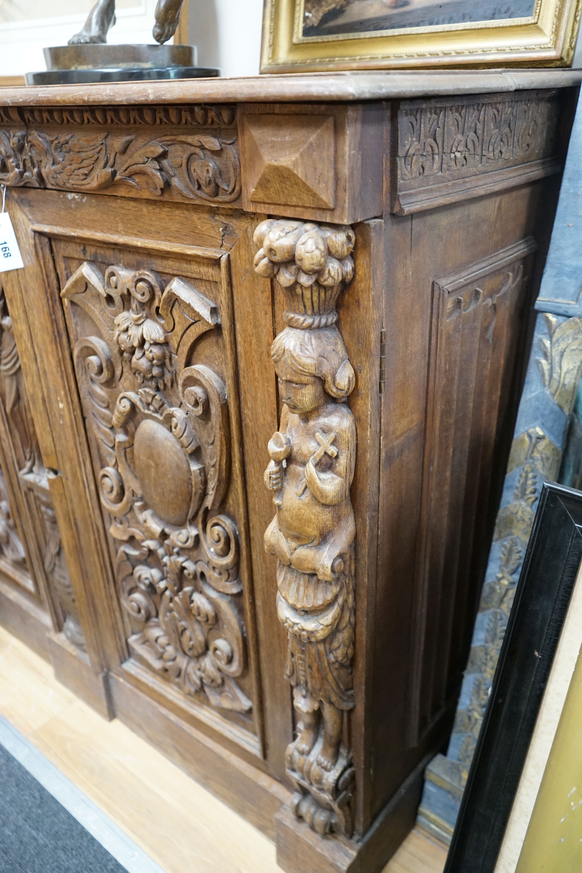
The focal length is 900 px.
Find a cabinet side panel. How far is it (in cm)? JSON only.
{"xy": [445, 449], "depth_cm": 104.4}
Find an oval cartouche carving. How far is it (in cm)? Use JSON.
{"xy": [162, 471], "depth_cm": 112.2}
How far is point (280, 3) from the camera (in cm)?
121.2
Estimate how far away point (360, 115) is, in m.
0.775
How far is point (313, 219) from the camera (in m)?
0.817
